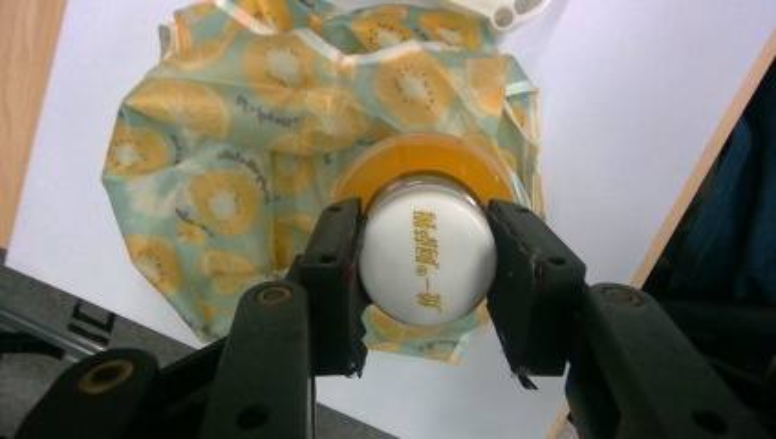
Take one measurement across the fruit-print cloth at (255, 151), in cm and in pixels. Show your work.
True span: about 25.8 cm
Edges: (115, 207), (501, 55)
Span in pixels = sqrt((501 - 115)^2 + (207 - 55)^2) = 415 px
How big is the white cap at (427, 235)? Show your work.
True span: about 3.4 cm
Edges: (427, 178), (427, 324)
Span in pixels = 324 - 178 = 146 px
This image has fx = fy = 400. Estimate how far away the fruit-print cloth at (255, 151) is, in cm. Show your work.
Depth = focal length * true span / span in pixels = 400 * 25.8 / 415 = 24.9 cm
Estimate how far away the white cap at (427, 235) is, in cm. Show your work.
Depth = focal length * true span / span in pixels = 400 * 3.4 / 146 = 9.3 cm
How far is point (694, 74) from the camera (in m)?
0.288
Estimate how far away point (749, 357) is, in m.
0.394
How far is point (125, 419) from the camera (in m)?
0.050
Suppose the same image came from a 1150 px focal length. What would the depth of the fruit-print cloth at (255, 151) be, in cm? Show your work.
Depth = focal length * true span / span in pixels = 1150 * 25.8 / 415 = 71.5 cm
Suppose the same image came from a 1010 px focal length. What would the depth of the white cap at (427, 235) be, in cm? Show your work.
Depth = focal length * true span / span in pixels = 1010 * 3.4 / 146 = 23.5 cm
